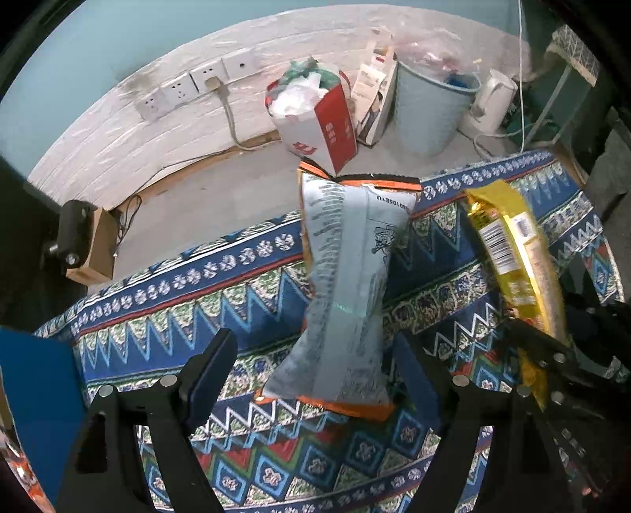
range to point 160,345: 15.3 centimetres
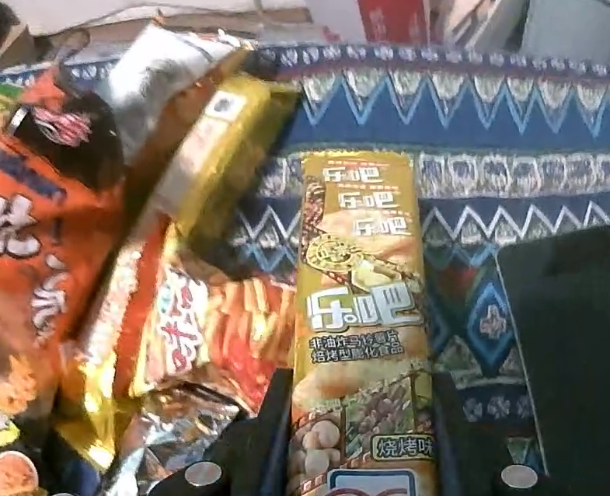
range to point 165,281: 18.6 centimetres
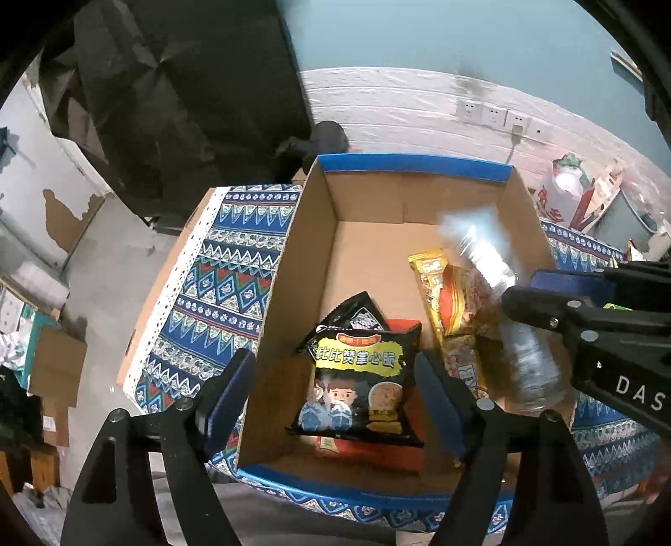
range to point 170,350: 28.8 centimetres
